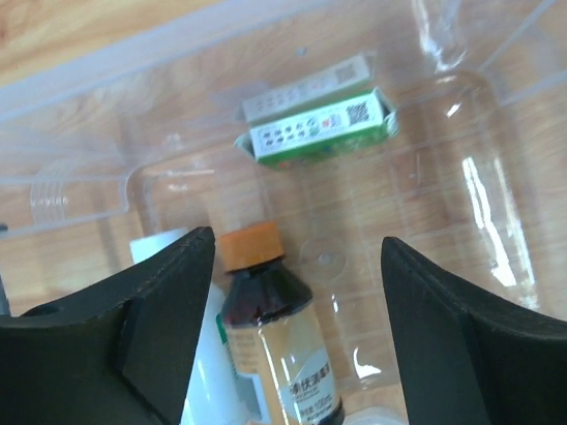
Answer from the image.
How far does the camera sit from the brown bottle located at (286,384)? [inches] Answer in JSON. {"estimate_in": 6.7}
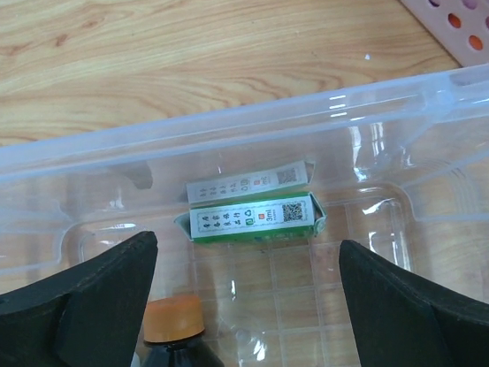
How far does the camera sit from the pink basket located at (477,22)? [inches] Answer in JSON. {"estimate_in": 6.0}
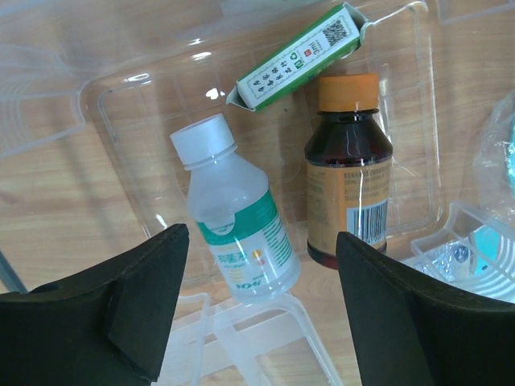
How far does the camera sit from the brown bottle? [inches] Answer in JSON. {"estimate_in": 5.9}
